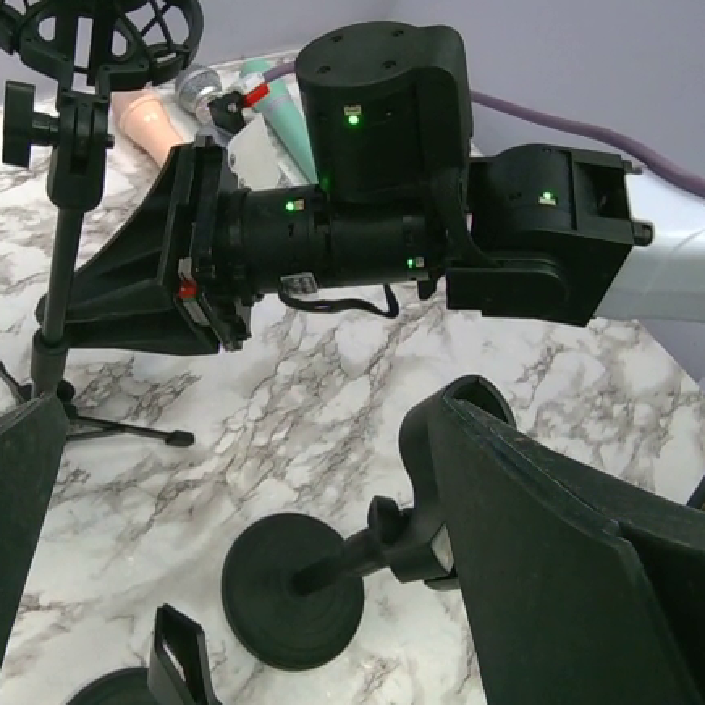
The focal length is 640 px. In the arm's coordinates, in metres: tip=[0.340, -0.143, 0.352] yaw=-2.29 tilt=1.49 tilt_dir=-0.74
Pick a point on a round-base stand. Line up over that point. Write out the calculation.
Round-base stand: at (290, 629)
Going straight down, the gripper lands at: (95, 647)
Gap right in the picture ~ 0.129 m
Gap up in the picture ~ 0.018 m
Picture right, in the arm's axes = (cos(yaw), sin(yaw)) = (cos(-2.29), sin(-2.29)) = (-0.659, -0.752)
Picture up, in the arm's axes = (-sin(yaw), cos(yaw)) = (0.752, -0.659)
Move = gap right * picture right + gap up * picture up = 0.129 * (-0.659, -0.752) + 0.018 * (0.752, -0.659) = (-0.071, -0.109) m
Target = tip + move = (0.340, -0.143) + (-0.071, -0.109) = (0.269, -0.252) m
Length of the move = sqrt((-0.071)**2 + (-0.109)**2) = 0.130 m
Lined up to begin with (within 0.02 m)? 0.130 >= 0.02, so no
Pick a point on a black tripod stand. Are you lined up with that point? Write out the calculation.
Black tripod stand: at (99, 47)
Going straight down, the gripper lands at: (95, 647)
Gap right in the picture ~ -0.059 m
Gap up in the picture ~ 0.163 m
Picture right, in the arm's axes = (cos(yaw), sin(yaw)) = (cos(-2.29), sin(-2.29)) = (-0.659, -0.752)
Picture up, in the arm's axes = (-sin(yaw), cos(yaw)) = (0.752, -0.659)
Move = gap right * picture right + gap up * picture up = -0.059 * (-0.659, -0.752) + 0.163 * (0.752, -0.659) = (0.161, -0.063) m
Target = tip + move = (0.340, -0.143) + (0.161, -0.063) = (0.501, -0.206) m
Length of the move = sqrt(0.161**2 + (-0.063)**2) = 0.173 m
Lined up (within 0.02 m)? 0.173 >= 0.02, so no
